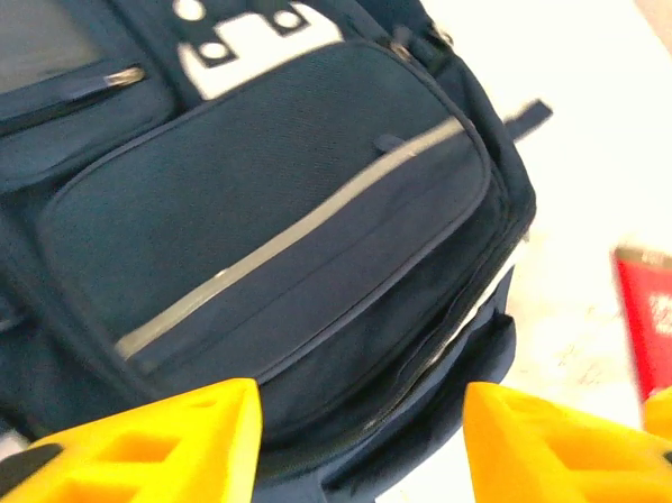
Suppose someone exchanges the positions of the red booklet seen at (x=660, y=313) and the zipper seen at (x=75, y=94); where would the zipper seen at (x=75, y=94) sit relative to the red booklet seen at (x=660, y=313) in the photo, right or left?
Right
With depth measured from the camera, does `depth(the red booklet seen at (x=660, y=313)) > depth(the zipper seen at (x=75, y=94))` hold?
Yes
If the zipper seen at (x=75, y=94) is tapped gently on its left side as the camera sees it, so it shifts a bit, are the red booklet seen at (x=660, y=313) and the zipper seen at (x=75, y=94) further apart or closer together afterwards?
Closer together
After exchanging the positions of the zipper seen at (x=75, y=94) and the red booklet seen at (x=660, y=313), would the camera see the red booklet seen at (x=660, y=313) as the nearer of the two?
Yes
